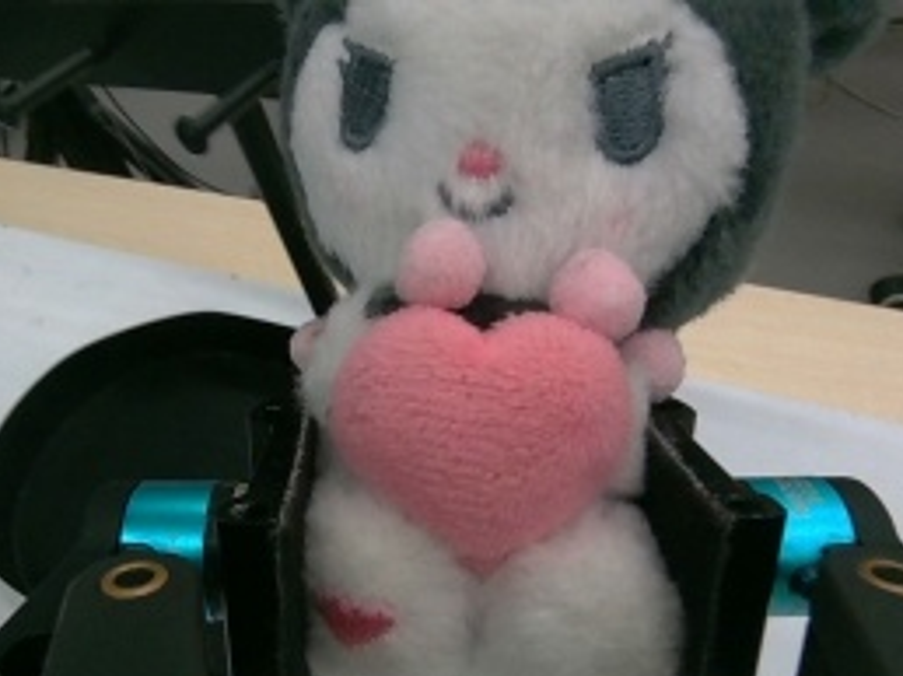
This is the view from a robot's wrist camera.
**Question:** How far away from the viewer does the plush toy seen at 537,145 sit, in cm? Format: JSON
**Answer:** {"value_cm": 8.0}

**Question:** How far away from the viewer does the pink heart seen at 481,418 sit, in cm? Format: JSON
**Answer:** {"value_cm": 7.8}

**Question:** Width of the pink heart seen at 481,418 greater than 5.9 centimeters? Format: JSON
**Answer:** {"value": false}

